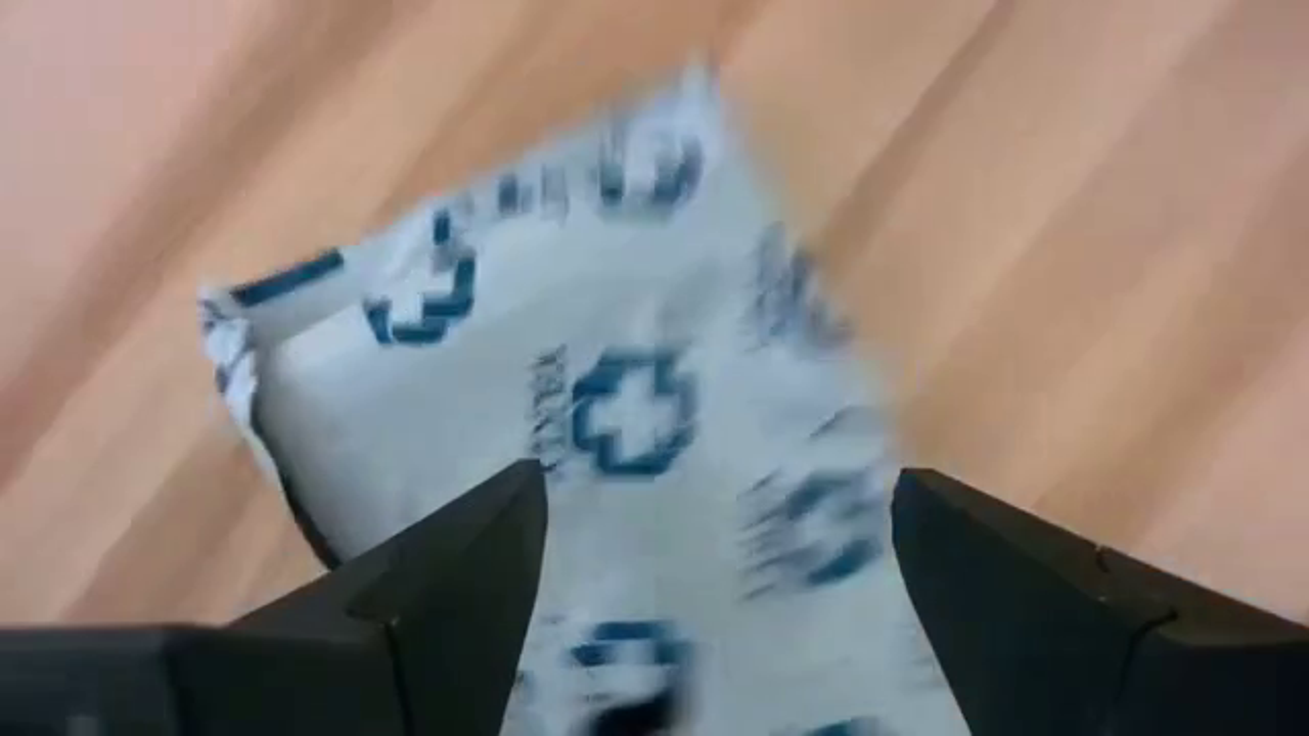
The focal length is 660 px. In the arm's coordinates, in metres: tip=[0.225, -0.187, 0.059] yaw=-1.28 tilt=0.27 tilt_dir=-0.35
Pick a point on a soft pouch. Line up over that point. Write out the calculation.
Soft pouch: pixel (612, 428)
Where the gripper would land: (668, 425)
Gap right in the image ≈ -0.014 m
Gap up in the image ≈ 0.000 m
Image right, in the arm's axes = (cos(yaw), sin(yaw)) = (cos(-1.28), sin(-1.28)) = (0.287, -0.958)
Image up, in the arm's axes = (-sin(yaw), cos(yaw)) = (0.958, 0.287)
Move = gap right * image right + gap up * image up = -0.014 * (0.287, -0.958) + 0.000 * (0.958, 0.287) = (-0.004, 0.013) m
Target = tip + move = (0.225, -0.187) + (-0.004, 0.013) = (0.221, -0.174) m
Distance to move = sqrt((-0.004)^2 + 0.013^2) = 0.014 m
Lined up before the move (within 0.02 m)? 0.014 < 0.02, so yes
